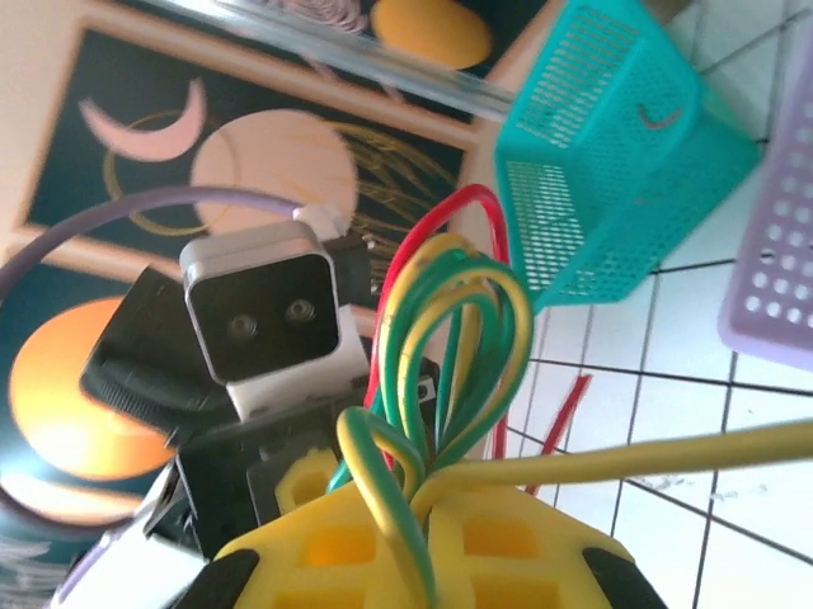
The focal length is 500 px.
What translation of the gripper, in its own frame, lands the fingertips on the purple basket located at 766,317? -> 21.5cm right / 6.6cm down / 20.0cm forward.
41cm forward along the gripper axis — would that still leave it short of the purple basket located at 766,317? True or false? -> False.
